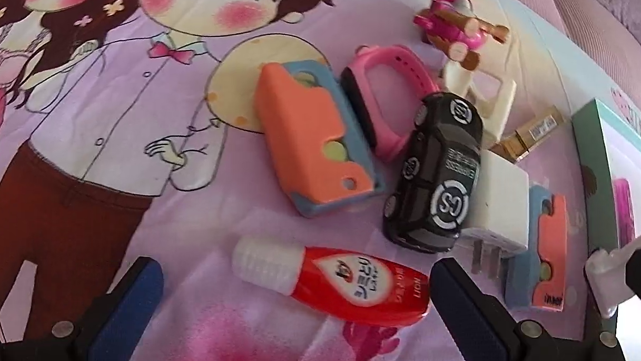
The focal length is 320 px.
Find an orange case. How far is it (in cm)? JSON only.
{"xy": [314, 144], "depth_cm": 12.9}
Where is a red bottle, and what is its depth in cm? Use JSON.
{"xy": [342, 281], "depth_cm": 10.7}
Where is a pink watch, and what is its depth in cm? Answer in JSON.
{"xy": [387, 97], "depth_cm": 16.8}
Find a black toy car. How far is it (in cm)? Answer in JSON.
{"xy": [437, 175], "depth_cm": 11.8}
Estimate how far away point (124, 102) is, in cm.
14.2
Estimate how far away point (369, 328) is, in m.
0.12
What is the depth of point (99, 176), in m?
0.12
